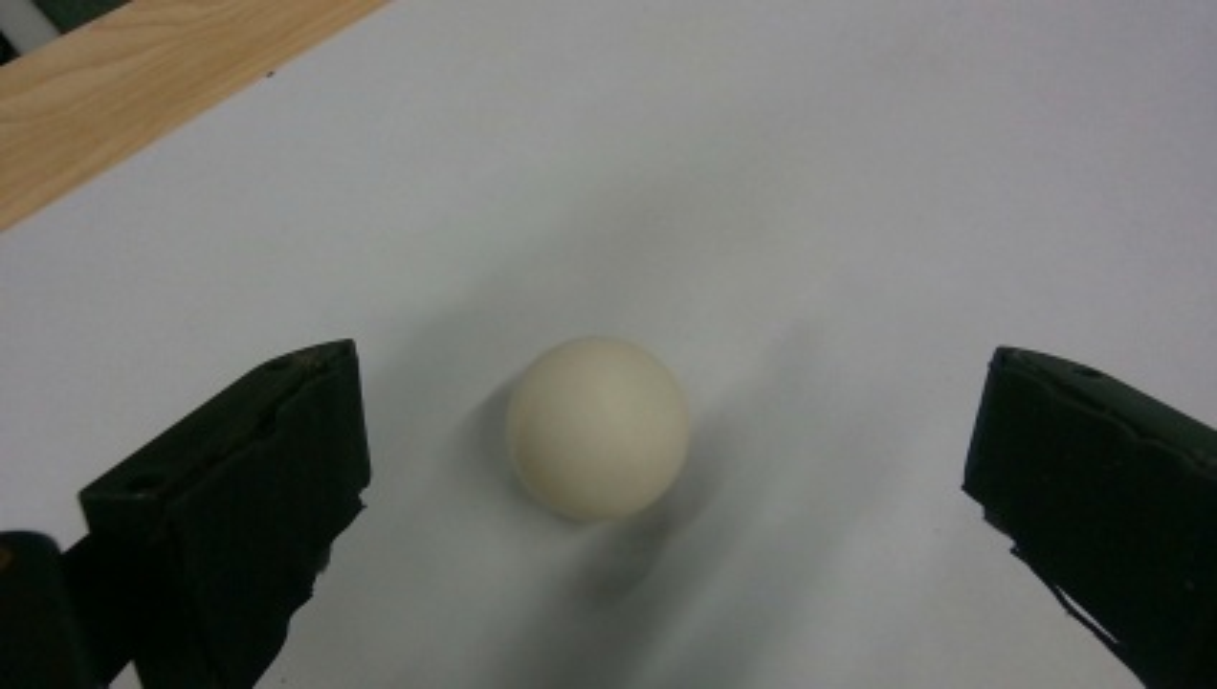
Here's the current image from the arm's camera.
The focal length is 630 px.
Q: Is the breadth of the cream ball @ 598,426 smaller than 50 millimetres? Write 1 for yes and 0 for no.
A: 1
